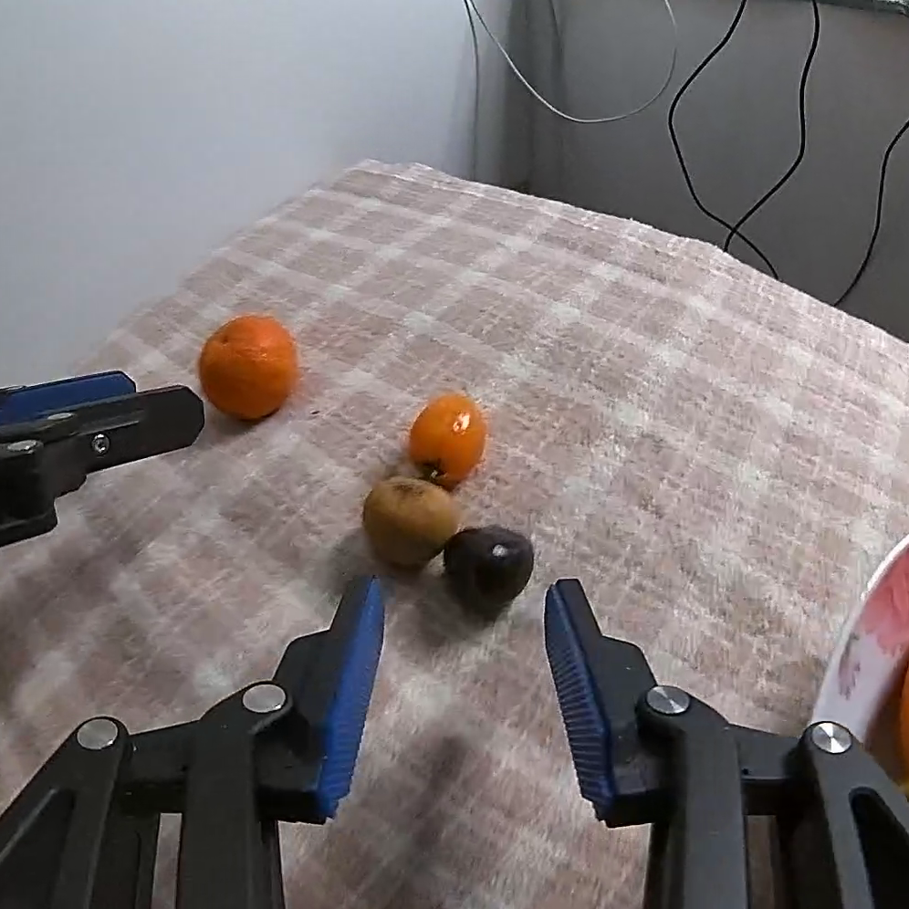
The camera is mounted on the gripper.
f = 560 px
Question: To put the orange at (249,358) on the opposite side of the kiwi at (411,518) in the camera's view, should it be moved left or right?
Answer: right

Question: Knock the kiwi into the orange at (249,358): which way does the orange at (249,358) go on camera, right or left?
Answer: left

